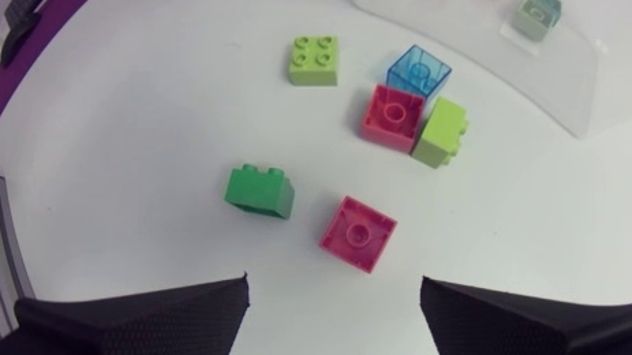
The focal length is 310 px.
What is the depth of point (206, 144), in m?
0.20
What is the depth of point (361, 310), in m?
0.18
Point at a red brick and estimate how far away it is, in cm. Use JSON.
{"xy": [358, 231], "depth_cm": 17.2}
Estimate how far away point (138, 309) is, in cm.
5.0
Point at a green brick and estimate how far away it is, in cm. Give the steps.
Position in the image: (260, 190)
Edge pixels: (256, 212), (264, 169)
Size in the image = √((264 − 256)² + (212 − 169)²) = 44 px
True size ≈ 2.4 cm
Depth = focal length × true size ÷ size in the image = 310 × 2.4 ÷ 44 = 16.9 cm
